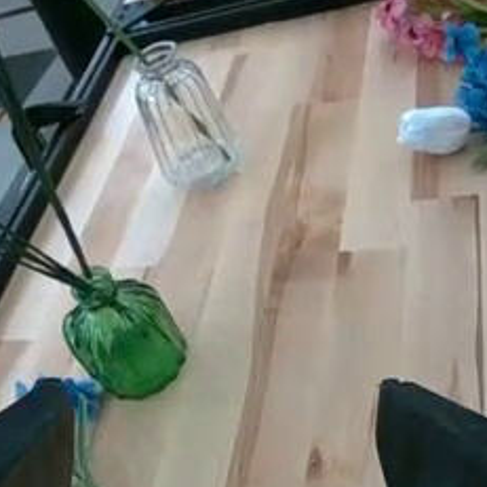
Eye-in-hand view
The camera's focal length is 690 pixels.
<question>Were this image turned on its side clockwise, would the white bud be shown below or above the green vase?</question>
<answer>Below.</answer>
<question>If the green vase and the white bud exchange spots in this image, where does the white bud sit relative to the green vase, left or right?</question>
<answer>Left.</answer>
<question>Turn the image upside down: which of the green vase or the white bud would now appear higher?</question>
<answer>The green vase.</answer>
